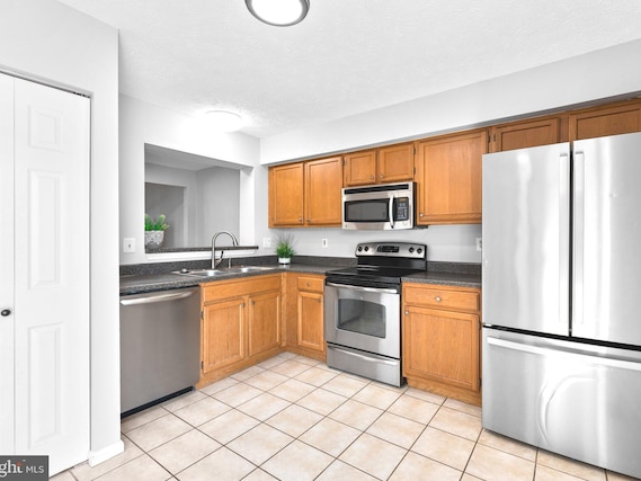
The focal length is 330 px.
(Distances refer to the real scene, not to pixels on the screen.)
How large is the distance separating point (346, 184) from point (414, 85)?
1156mm

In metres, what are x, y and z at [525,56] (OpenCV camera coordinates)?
(1.36, -1.22, 2.17)

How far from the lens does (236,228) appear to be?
5.29 meters

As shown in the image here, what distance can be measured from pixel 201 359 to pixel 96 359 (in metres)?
0.97

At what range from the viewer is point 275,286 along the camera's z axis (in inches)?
136

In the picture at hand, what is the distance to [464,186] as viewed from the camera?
2.72 meters

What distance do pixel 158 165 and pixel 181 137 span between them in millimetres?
2464

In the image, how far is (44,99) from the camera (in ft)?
5.60

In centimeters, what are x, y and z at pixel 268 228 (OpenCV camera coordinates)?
(-64, -15, 418)

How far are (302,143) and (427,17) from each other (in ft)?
6.68

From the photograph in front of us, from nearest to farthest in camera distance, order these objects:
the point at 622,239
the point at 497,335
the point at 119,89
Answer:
1. the point at 622,239
2. the point at 497,335
3. the point at 119,89

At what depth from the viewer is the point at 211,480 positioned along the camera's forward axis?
1.72 meters

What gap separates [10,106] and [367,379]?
295cm

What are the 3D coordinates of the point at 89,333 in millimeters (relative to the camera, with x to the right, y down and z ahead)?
(-1250, 508, 1855)

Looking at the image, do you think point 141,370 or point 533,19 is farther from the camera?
point 141,370

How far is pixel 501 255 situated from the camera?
2017 millimetres

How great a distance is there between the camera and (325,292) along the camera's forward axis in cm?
323

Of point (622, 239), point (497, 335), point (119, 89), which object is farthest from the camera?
point (119, 89)

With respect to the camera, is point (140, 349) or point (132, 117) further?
point (132, 117)

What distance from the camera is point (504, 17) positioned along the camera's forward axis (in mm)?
1786

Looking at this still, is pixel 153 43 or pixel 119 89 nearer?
pixel 153 43

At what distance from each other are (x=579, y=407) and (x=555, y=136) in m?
1.76

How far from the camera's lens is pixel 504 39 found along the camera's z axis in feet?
6.53
